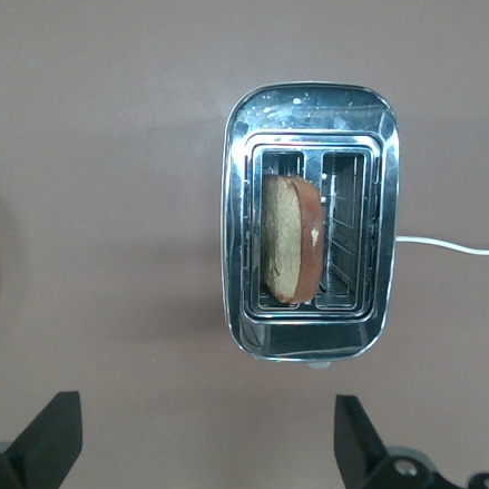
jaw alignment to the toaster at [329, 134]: Right by 9 cm, then up by 13 cm
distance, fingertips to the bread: 21 cm
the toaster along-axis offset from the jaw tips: 21 cm
